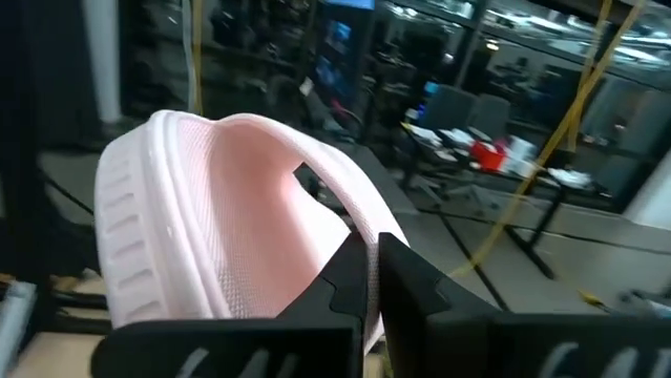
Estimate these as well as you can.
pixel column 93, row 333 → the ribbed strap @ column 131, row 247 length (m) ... 0.65
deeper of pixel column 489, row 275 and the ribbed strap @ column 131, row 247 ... pixel column 489, row 275
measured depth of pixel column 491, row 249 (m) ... 2.99
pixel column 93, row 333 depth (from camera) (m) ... 0.59
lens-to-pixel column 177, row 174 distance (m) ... 0.11
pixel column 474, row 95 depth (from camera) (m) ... 3.76
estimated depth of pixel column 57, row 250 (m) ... 0.51
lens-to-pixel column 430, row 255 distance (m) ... 2.67
